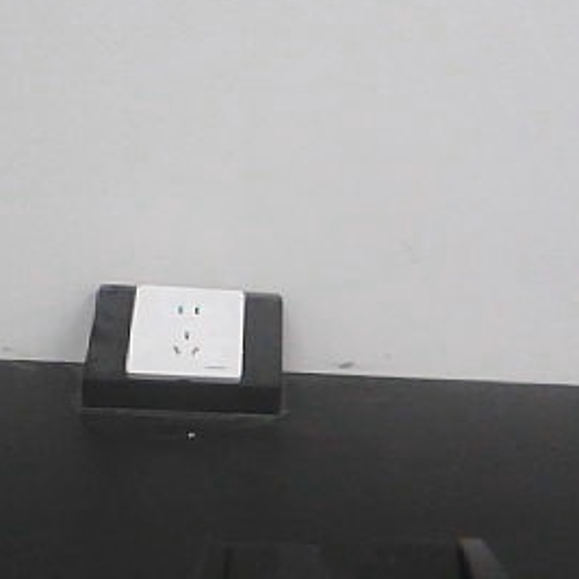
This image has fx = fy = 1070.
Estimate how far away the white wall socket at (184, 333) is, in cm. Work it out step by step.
Actual size ~ 8.5 cm
Edge pixels: (130, 330), (243, 337)
Apparent size = sqrt((243 - 130)**2 + (337 - 330)**2) = 113 px
Distance from the camera = focal length * actual size / apparent size = 1070 * 8.5 / 113 = 80.5 cm
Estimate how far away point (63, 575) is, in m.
0.575
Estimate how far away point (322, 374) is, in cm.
87.8
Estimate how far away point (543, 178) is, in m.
0.842
